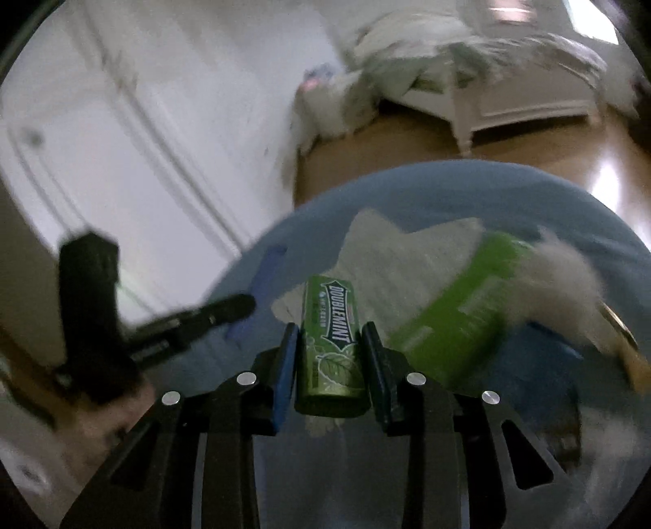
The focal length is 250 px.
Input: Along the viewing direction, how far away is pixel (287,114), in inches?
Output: 85.2 inches
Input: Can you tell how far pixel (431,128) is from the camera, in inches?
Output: 66.2 inches
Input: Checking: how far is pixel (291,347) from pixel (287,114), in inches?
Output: 104.4 inches
